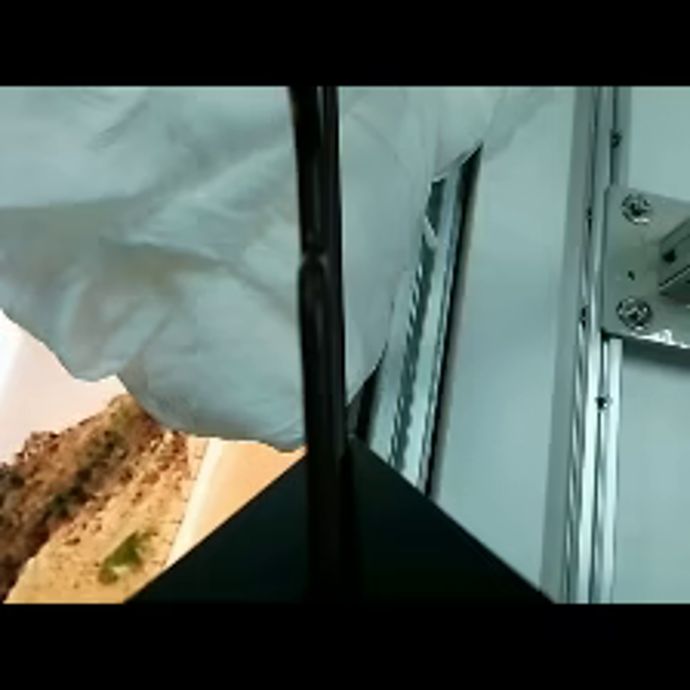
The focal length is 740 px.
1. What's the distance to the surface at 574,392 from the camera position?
That's 42.2 centimetres.
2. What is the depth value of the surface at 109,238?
Looks like 36.0 centimetres.
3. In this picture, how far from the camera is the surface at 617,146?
Its depth is about 47.9 centimetres.
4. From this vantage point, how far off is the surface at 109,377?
Somewhere near 36.3 centimetres.
